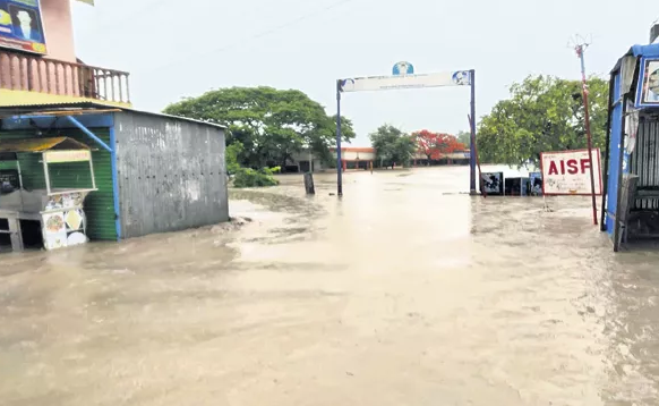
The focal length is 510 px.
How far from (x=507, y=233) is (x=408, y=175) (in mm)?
36963

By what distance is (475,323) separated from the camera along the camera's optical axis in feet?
16.1

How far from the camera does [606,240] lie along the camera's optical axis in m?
9.26

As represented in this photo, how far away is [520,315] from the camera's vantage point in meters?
5.10

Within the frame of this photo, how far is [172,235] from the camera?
36.9 ft

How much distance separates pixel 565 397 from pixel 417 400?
100 cm

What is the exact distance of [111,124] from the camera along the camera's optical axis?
10309 millimetres

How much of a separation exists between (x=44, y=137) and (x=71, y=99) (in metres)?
4.63

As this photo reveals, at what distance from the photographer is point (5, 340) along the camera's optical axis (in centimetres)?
481

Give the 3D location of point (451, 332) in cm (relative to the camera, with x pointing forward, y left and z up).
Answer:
(467, -112, -120)

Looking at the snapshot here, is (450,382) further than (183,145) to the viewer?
No

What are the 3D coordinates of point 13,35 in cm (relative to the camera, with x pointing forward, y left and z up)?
(1376, 840, 443)

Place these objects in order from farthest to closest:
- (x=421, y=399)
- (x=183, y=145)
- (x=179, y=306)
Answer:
(x=183, y=145), (x=179, y=306), (x=421, y=399)

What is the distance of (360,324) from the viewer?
495 centimetres

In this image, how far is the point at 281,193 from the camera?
2549cm

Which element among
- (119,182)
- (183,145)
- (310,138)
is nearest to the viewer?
(119,182)

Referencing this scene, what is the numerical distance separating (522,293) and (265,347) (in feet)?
10.6

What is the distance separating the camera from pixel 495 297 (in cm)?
578

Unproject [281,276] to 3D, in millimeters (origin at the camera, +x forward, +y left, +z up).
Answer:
(7102, 668, -1016)

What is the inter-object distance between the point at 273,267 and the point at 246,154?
127 feet

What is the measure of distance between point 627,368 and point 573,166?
31.6ft

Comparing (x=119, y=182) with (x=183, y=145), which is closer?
(x=119, y=182)

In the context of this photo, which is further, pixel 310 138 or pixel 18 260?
pixel 310 138
